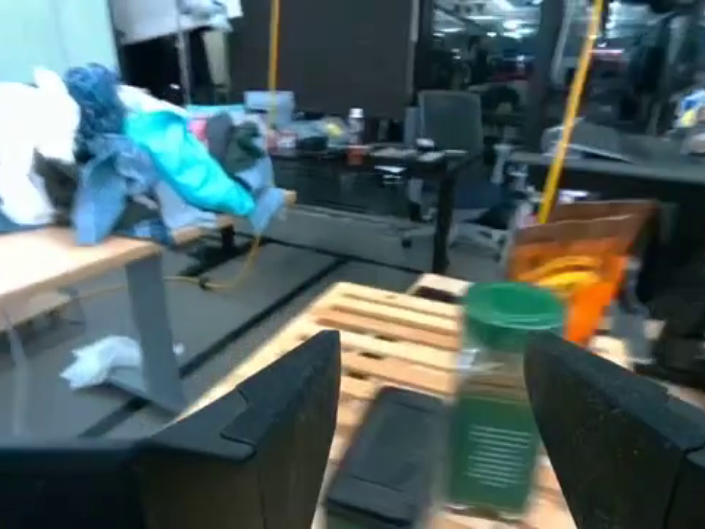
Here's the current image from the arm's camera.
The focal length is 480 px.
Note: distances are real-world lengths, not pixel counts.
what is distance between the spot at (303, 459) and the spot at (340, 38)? 308.7 centimeters.
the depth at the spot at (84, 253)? 102.3 centimeters.
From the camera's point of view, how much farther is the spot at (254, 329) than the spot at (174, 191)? 111.1 centimeters.
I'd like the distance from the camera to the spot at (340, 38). 284.1 centimeters.
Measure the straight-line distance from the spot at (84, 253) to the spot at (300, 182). 284.4 centimeters.
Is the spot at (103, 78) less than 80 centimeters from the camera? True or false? False.
